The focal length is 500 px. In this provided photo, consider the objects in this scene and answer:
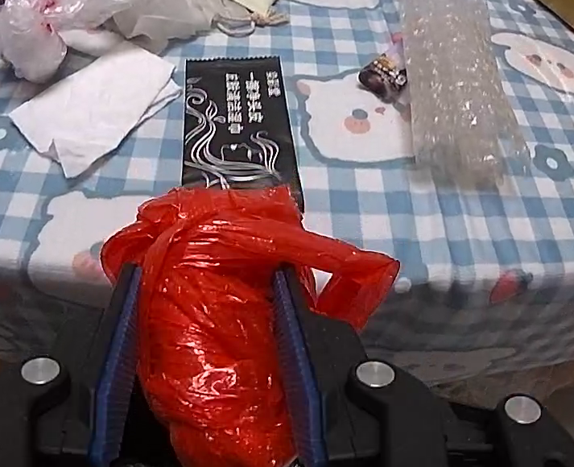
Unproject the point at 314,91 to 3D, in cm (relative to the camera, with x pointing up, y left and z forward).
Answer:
(8.6, -1.8, 29.7)

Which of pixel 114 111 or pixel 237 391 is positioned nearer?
pixel 237 391

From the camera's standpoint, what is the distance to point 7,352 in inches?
12.52

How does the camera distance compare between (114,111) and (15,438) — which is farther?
(114,111)

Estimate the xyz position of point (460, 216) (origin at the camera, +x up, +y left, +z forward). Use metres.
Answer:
(0.006, -0.093, 0.253)

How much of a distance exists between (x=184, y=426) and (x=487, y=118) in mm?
223

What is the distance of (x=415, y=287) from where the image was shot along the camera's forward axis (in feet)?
0.765

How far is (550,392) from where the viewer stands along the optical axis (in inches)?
19.02

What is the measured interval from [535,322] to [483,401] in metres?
0.217

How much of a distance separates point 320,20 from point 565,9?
24.9cm

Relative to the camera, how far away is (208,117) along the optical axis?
0.891 ft

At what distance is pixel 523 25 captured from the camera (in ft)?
1.235

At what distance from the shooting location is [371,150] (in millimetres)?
274

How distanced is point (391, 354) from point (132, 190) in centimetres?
18.7

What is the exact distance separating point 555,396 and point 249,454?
0.745 meters

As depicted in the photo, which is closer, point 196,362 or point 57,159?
point 196,362

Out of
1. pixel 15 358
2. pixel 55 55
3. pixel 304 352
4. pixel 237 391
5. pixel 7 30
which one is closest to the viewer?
pixel 304 352

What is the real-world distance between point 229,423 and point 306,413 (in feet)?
0.117

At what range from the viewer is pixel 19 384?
7.2 cm

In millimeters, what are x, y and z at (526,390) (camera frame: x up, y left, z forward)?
(-166, -246, 449)

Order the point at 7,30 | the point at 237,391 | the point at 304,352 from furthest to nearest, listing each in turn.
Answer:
the point at 7,30 > the point at 237,391 > the point at 304,352

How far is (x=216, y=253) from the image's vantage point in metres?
0.128

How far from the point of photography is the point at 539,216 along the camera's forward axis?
260 millimetres
